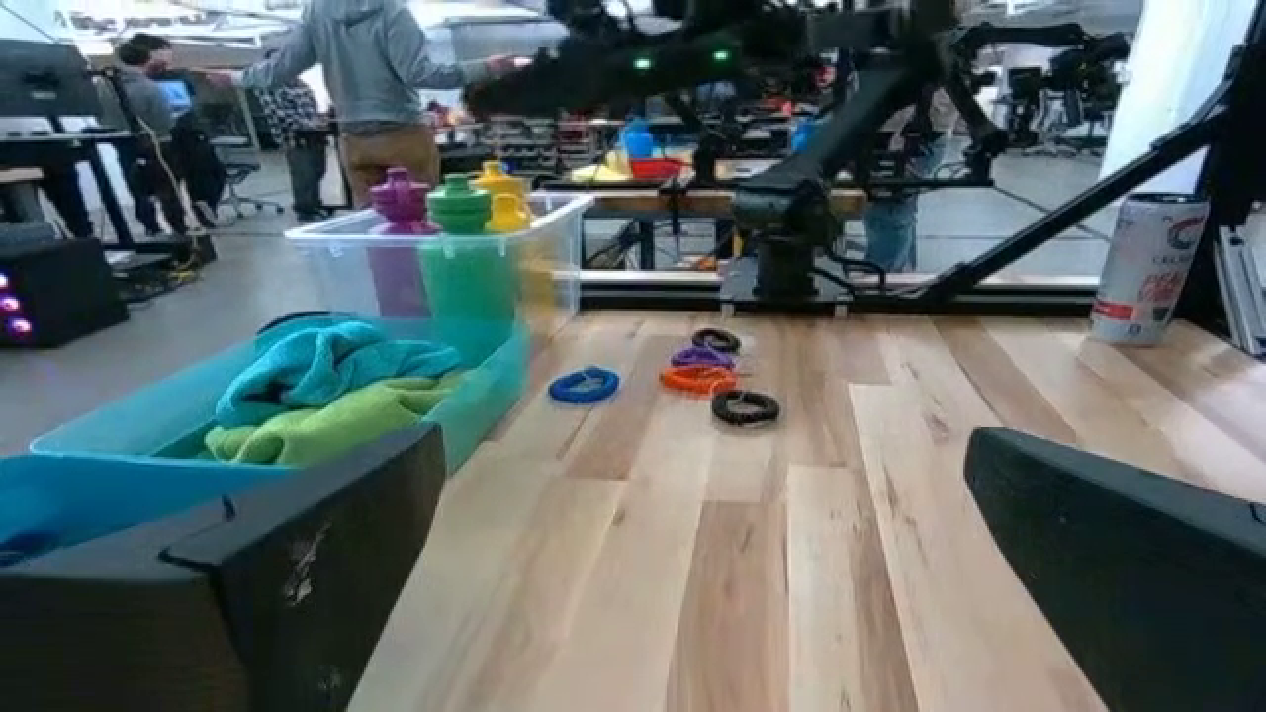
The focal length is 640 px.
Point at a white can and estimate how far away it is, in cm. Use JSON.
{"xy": [1162, 218], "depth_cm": 60.9}
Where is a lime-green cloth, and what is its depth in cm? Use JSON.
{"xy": [301, 436], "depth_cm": 39.6}
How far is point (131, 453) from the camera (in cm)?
42.5
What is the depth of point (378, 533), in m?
0.083
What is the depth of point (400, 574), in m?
0.089
